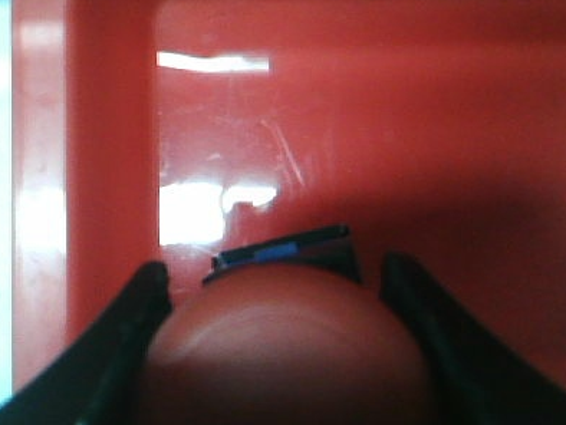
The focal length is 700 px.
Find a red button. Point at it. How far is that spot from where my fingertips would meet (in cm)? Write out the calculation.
Where the fingertips would meet: pixel (286, 314), depth ~ 11.7 cm
Red button: pixel (283, 376), depth ~ 8.3 cm
Forward = object depth - fingertip depth = 8.3 - 11.7 = -3.4 cm
Right of the fingertips ~ -0.1 cm
Down from the fingertips ~ -0.2 cm
Straight-line distance = sqrt(forward**2 + right**2 + down**2) = sqrt((-3.4)**2 + (-0.1)**2 + (-0.2)**2) = 3.4 cm
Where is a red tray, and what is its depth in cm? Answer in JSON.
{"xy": [466, 124], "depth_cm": 17.7}
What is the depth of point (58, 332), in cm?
15.4
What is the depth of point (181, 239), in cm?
18.0
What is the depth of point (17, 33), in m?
0.155
